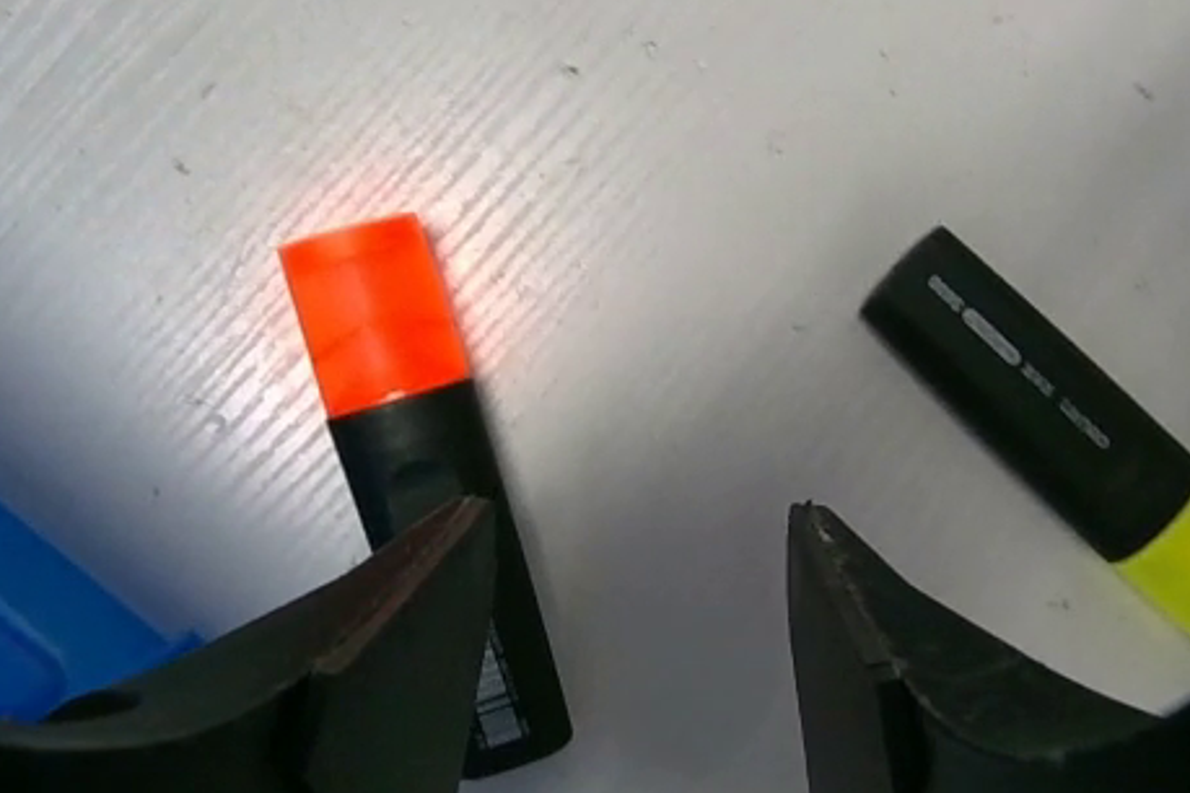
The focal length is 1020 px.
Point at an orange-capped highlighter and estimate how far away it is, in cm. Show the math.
Location: (366, 283)
Edges: (362, 517), (498, 476)
Span in pixels = √((498 − 362)² + (517 − 476)²) = 142 px
Physical span ≈ 2.6 cm
Depth = focal length × physical span / span in pixels = 1020 × 2.6 / 142 = 18.7 cm
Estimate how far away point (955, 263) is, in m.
0.197
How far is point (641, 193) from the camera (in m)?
0.200
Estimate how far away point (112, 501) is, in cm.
19.1
